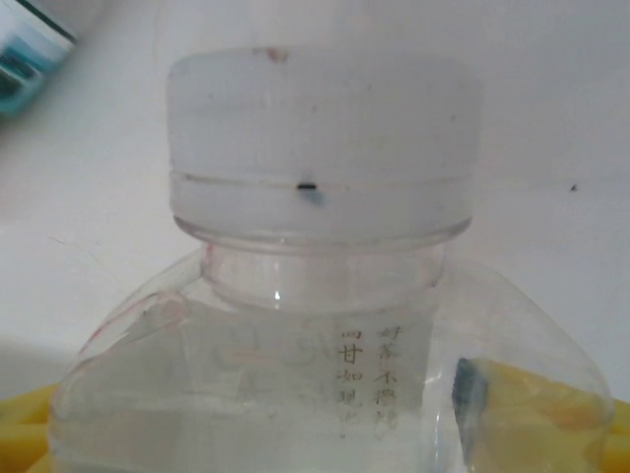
<question>Compute the norm of the vector from the spot at pixel (256, 88) to the spot at pixel (114, 134). Measure in centimeters. Format: JSON</question>
<answer>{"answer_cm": 6.4}</answer>
<question>Estimate the camera's range to the spot at pixel (114, 134). Measure in centimeters. Format: JSON</question>
<answer>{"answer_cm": 16.4}</answer>
<question>I want to know how far the spot at pixel (567, 79) is from the camera. Measure in centimeters. Format: JSON</question>
<answer>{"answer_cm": 16.9}</answer>
<question>What is the depth value of the spot at pixel (82, 308) in centimeters? Format: JSON</question>
<answer>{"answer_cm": 16.8}</answer>
<question>What depth would a depth sensor at the camera report for the spot at pixel (350, 230) in centimeters? Format: JSON</question>
<answer>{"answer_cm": 18.6}</answer>
<question>Can you tell how far the spot at pixel (615, 189) is from the camera in centimeters? Format: JSON</question>
<answer>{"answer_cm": 17.3}</answer>
